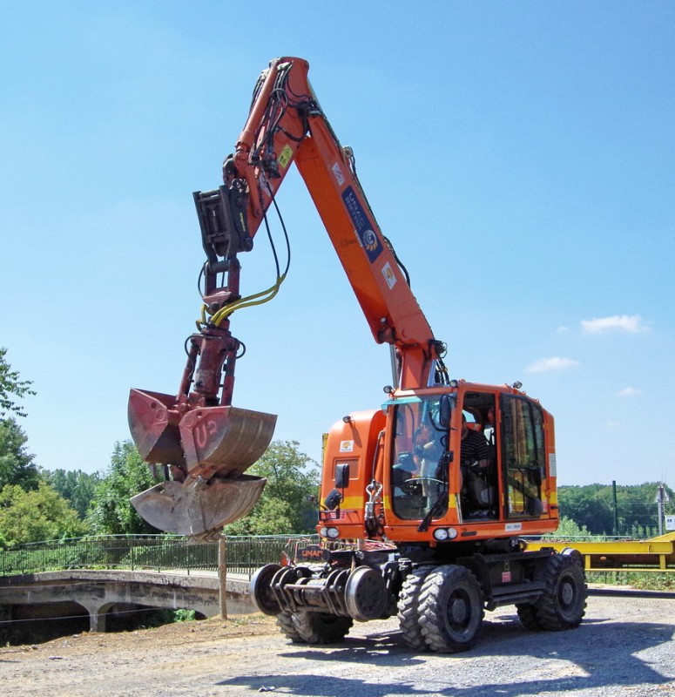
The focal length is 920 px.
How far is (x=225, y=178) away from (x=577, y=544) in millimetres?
11365

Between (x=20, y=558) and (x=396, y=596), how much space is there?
2976 centimetres

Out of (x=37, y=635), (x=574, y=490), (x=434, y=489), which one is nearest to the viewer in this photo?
(x=434, y=489)

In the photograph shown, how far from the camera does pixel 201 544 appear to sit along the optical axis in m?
28.5

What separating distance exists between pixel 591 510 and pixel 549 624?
43.3 meters

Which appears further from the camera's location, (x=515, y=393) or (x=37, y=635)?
(x=37, y=635)

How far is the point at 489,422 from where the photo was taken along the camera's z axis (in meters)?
11.8

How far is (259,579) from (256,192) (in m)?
4.65

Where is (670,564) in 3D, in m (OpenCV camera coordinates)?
(6.30, 4.08, 17.38)

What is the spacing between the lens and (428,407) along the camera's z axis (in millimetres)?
11289

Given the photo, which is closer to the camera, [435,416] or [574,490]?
[435,416]

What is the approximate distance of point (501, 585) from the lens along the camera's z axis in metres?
11.6

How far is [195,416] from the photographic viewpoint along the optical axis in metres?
8.06

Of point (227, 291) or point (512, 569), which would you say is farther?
point (512, 569)

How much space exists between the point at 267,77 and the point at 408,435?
4.75m

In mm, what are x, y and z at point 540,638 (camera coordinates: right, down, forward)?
(2547, 3635, 11516)

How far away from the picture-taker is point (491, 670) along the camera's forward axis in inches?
358

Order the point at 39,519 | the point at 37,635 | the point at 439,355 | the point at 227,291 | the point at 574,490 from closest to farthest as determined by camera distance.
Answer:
the point at 227,291 → the point at 439,355 → the point at 37,635 → the point at 39,519 → the point at 574,490

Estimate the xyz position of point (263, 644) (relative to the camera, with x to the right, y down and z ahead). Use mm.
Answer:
(-955, 3813, 11828)

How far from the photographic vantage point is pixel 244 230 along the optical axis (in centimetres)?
952

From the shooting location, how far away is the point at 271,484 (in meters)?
40.9

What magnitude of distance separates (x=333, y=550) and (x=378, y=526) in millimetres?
1188

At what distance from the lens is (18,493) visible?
184ft
